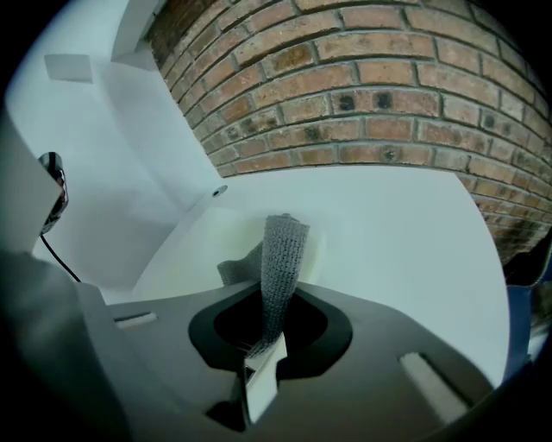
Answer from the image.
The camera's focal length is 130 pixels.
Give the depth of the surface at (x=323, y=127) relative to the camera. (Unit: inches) Its depth is about 10.1 inches.
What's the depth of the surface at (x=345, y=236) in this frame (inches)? 7.4 inches, roughly.
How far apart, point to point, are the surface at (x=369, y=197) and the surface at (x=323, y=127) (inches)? Looks like 7.4 inches.
